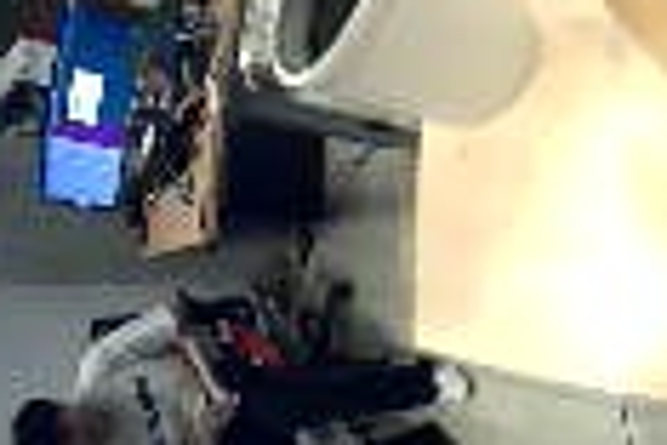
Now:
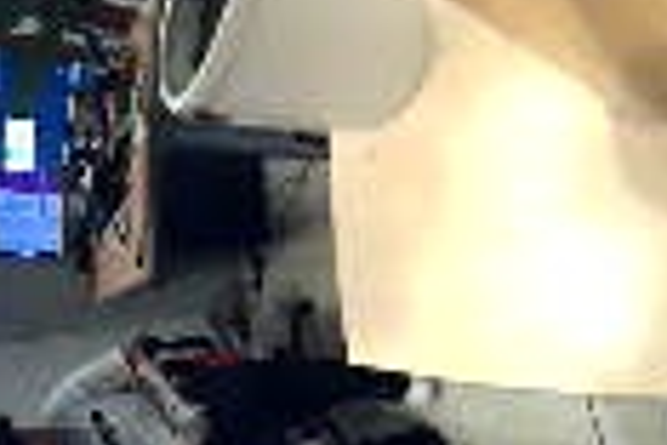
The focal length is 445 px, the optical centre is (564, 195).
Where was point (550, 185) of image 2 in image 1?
[638, 200]
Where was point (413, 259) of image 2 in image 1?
[492, 254]
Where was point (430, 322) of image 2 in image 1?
[494, 316]
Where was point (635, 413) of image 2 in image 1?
out of view
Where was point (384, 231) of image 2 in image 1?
[467, 224]
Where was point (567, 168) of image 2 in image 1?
[656, 186]
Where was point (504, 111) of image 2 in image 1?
[601, 126]
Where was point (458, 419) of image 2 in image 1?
[493, 417]
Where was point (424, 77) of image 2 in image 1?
[525, 84]
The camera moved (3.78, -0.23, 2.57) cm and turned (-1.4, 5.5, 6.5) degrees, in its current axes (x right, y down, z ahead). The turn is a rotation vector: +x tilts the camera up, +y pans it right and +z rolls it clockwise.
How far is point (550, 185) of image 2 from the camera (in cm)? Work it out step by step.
Same point in image 1: (638, 200)
Lens distortion: small
Without the rotation = (638, 200) rotated by (1.4, -5.5, -6.5) degrees = (594, 183)
Parallax in x = 594 - 550 = 44 px
Pixels from centre = 594 - 564 = 30 px
Depth = (focal length · move right - pixels from centre · move ahead) / parallax = (445 · 3.78 - 30 · 2.57) / 44 = (1682.1 - 77.1) / 44 = 1605 / 44 = 36.5 cm
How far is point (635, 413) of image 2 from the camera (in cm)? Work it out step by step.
Same point in image 1: out of view, so can't triangulate
Depth by eye ≈ 97.4 cm
